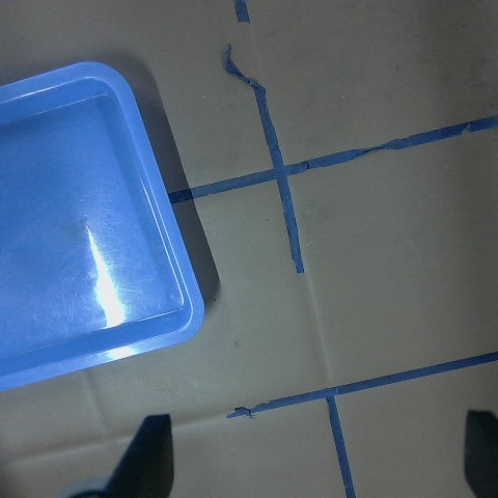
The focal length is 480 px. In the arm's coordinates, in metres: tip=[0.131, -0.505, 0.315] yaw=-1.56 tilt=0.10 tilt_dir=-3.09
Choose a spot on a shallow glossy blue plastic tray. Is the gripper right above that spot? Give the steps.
Shallow glossy blue plastic tray: at (68, 272)
Spot straight below the gripper: (292, 246)
Error right in the picture ≈ -0.219 m
Error up in the picture ≈ -0.024 m
Picture right, in the arm's axes = (cos(yaw), sin(yaw)) = (cos(-1.56), sin(-1.56)) = (0.011, -1.000)
Picture up, in the arm's axes = (-sin(yaw), cos(yaw)) = (1.000, 0.011)
Move = error right · picture right + error up · picture up = -0.219 · (0.011, -1.000) + (-0.024) · (1.000, 0.011) = (-0.026, 0.219) m
New position = tip + move = (0.131, -0.505) + (-0.026, 0.219) = (0.105, -0.286) m
Distance to move = √((-0.026)² + 0.219²) = 0.221 m
Lined up (within 0.02 m)? 0.221 ≥ 0.02, so no
